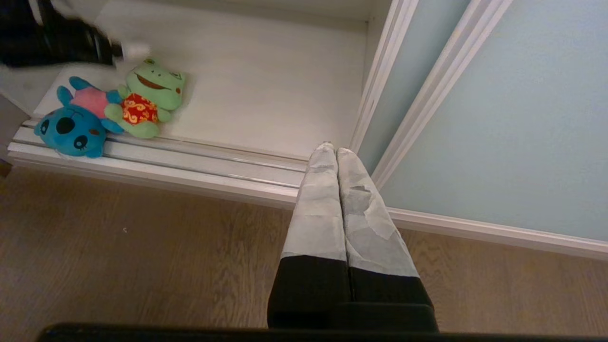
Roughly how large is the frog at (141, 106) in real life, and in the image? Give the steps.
Actual size: about 17.4 cm
Endpoints: (124, 130), (168, 70)
Size in pixels = sqrt((168 - 124)^2 + (130 - 70)^2) = 74 px
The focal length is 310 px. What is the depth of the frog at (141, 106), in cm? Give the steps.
Depth = focal length * actual size / size in pixels = 310 * 17.4 / 74 = 72.9 cm
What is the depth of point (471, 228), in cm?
71.8
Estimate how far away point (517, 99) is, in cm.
33.8
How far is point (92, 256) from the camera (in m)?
0.701
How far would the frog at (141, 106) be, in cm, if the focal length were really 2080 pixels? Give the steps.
Depth = focal length * actual size / size in pixels = 2080 * 17.4 / 74 = 489.1 cm
